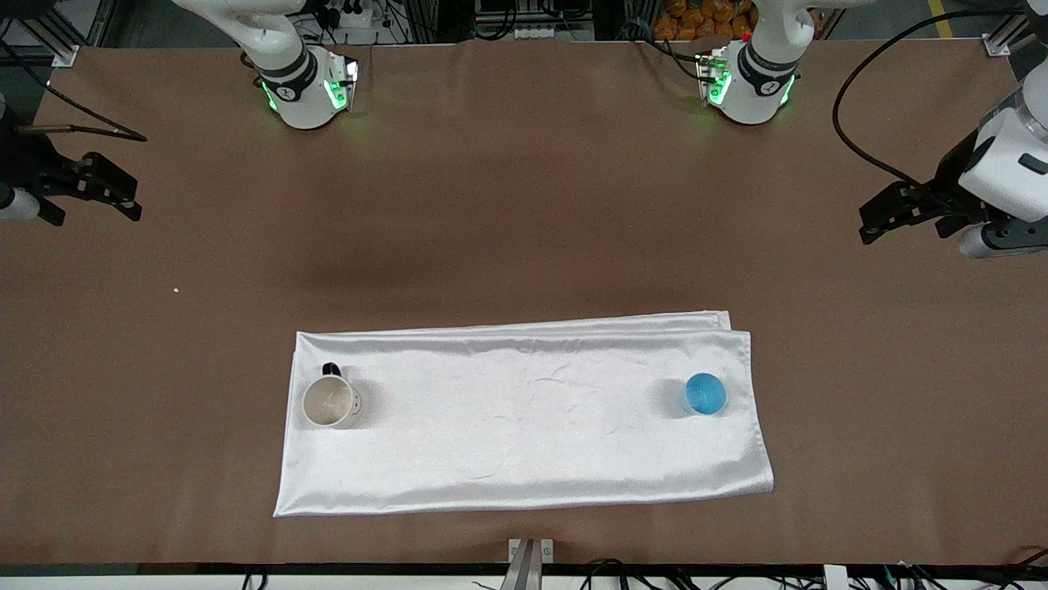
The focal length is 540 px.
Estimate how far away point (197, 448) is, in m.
1.031
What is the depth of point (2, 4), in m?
0.427
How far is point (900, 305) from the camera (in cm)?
110.0
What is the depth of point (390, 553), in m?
0.958
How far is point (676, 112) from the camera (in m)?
1.264
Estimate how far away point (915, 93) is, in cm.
128.3
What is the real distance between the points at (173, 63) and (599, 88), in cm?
106.3
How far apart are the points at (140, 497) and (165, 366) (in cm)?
24.7
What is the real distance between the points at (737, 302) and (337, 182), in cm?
91.0
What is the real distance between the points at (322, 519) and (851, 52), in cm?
157.6
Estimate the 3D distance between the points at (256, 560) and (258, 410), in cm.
26.7
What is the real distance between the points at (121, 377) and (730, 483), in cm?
119.3
